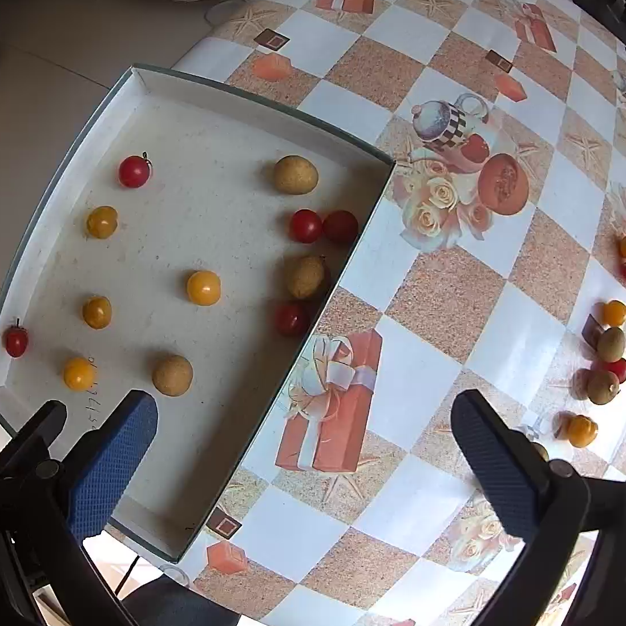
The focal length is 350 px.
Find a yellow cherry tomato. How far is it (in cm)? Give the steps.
Position in the image: (202, 283)
Endpoints: (203, 270), (203, 305)
Apparent size = 305 − 270 = 35 px
Actual size ≈ 2.0 cm
Distance = focal length × actual size / apparent size = 350 × 2.0 / 35 = 20.0 cm
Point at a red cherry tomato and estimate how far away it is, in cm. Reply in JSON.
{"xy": [306, 222], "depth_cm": 20.2}
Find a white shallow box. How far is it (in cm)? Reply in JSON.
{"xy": [208, 209], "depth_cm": 22.1}
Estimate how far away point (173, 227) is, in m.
0.220
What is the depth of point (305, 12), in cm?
24.0
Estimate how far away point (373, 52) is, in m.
0.237
